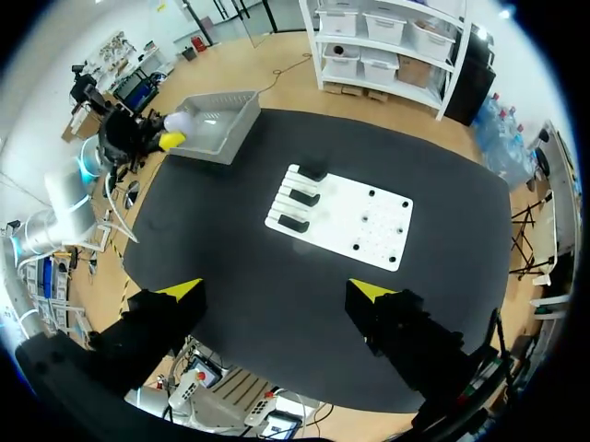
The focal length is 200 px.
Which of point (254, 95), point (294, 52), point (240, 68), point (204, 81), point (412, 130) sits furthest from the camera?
point (204, 81)

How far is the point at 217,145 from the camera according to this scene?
0.554m

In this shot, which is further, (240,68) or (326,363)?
(240,68)

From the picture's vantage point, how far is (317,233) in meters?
0.390

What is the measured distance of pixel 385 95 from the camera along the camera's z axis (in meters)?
1.286

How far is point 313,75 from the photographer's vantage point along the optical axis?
1642 millimetres

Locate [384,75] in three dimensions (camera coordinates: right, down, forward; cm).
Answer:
(81.2, -112.1, 109.8)

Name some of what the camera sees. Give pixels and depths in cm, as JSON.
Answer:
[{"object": "board", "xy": [369, 230], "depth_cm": 36.3}]

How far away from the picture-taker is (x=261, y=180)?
18.36 inches

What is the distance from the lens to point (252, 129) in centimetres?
53.3

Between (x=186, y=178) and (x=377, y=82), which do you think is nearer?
(x=186, y=178)

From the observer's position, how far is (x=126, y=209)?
1632 millimetres

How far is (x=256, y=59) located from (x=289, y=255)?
2.775 meters

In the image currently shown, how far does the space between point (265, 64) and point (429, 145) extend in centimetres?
237.9

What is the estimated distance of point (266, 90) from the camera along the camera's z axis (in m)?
1.709

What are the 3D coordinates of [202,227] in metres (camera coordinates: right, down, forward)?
(-0.204, 0.033, 0.464)

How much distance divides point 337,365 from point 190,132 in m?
0.504

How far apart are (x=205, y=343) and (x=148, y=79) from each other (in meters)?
4.341
